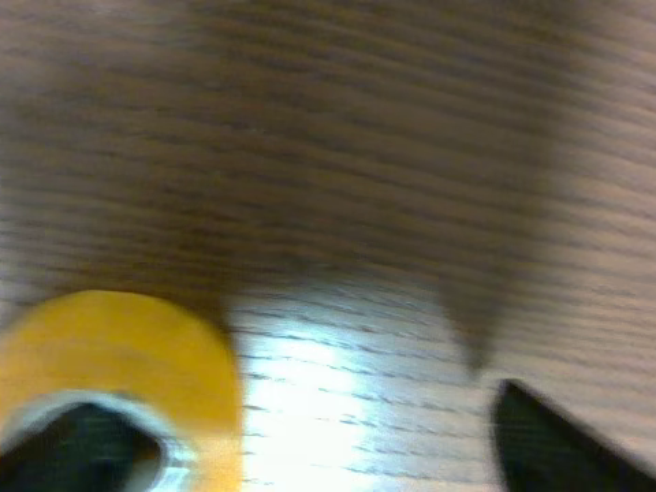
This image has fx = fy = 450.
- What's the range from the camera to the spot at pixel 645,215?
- Roughly 0.099 m.
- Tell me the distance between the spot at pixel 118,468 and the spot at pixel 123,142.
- Somewhere around 0.060 m.
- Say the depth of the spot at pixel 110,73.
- The depth is 0.075 m.
